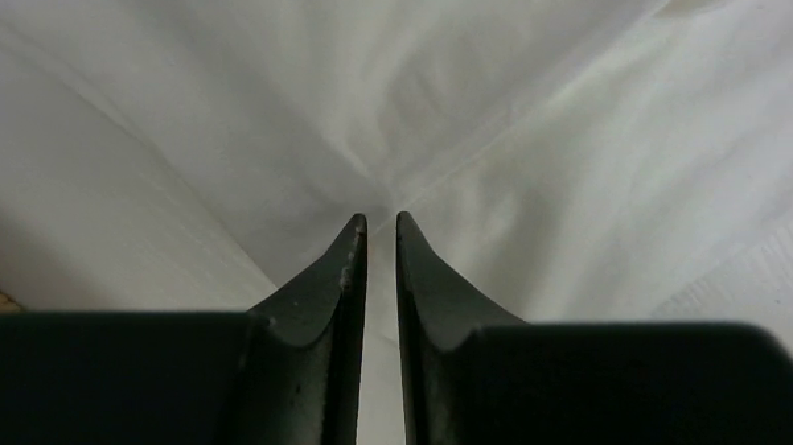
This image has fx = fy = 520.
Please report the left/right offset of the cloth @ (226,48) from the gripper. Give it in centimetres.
Left by 4.1 cm
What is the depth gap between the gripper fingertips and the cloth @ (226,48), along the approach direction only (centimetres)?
3.2 cm
